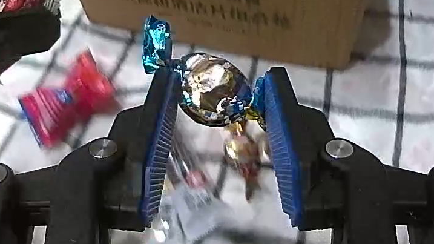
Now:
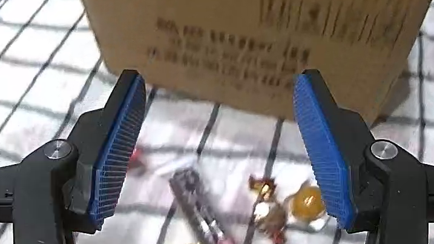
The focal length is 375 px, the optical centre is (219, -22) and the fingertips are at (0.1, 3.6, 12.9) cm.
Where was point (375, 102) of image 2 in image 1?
[345, 32]
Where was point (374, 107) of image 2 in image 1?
[346, 39]
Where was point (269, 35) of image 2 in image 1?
out of view
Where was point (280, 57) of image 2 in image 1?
out of view
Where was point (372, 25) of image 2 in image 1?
out of view
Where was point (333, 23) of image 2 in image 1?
out of view
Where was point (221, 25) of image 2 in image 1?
out of view
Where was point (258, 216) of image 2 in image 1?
[231, 152]
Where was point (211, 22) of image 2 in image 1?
out of view
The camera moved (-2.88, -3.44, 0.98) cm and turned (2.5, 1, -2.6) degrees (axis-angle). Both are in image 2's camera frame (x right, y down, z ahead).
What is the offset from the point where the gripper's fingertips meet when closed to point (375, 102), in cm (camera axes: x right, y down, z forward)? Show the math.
In image 1: (345, 32)
Lens distortion: too large to triangulate
Depth by eye: about 23.5 cm
Right of the camera: about 10.9 cm
Down from the camera: about 8.6 cm
Offset = (right, down, depth) - fingertips = (10.9, 8.6, 23.5) - (0.1, 3.6, 12.9) = (10.8, 5.0, 10.6) cm
Between the fingers? no
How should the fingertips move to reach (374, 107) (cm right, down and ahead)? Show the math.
In image 1: (346, 39)
Lens distortion: too large to triangulate
Depth by eye: about 23.9 cm
Right of the camera: about 11.0 cm
Down from the camera: about 9.2 cm
Offset = (right, down, depth) - fingertips = (11.0, 9.2, 23.9) - (0.1, 3.6, 12.9) = (10.9, 5.6, 11.0) cm
Between the fingers? no
